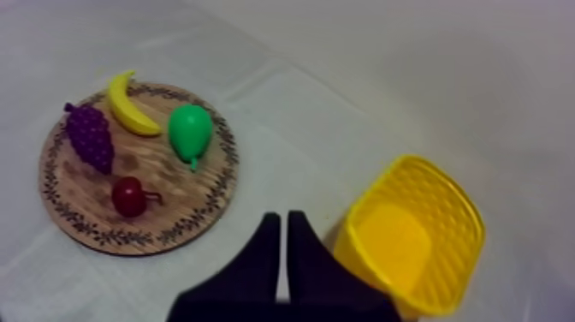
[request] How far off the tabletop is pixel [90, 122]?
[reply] 4.9 cm
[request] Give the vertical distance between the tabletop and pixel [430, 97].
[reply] 10.1 cm
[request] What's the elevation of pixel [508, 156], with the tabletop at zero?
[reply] 11.4 cm
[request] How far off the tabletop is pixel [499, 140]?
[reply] 12.5 cm
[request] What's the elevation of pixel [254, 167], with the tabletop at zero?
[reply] 0.0 cm
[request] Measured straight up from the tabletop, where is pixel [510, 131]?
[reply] 15.3 cm
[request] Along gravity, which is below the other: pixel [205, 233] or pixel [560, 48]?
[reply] pixel [205, 233]
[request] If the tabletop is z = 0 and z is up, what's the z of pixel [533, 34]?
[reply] 31.7 cm
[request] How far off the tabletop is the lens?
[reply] 39.9 cm
